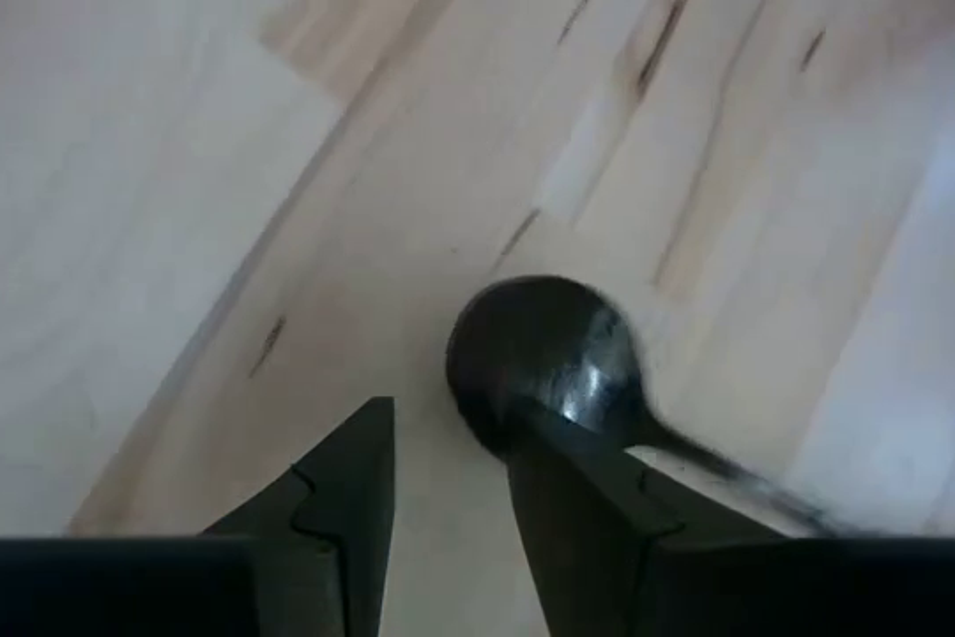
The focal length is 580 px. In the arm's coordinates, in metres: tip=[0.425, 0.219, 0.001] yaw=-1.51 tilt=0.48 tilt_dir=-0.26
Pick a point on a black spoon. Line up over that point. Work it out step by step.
Black spoon: at (543, 354)
Going straight down, the gripper lands at: (448, 421)
Error right in the picture ~ 0.017 m
Error up in the picture ~ 0.013 m
Picture right, in the arm's axes = (cos(yaw), sin(yaw)) = (cos(-1.51), sin(-1.51)) = (0.061, -0.998)
Picture up, in the arm's axes = (-sin(yaw), cos(yaw)) = (0.998, 0.061)
Move = error right * picture right + error up * picture up = 0.017 * (0.061, -0.998) + 0.013 * (0.998, 0.061) = (0.014, -0.016) m
New position = tip + move = (0.425, 0.219) + (0.014, -0.016) = (0.439, 0.203) m
Length of the move = sqrt(0.014**2 + (-0.016)**2) = 0.021 m
Already lined up (within 0.02 m)? 0.021 >= 0.02, so no
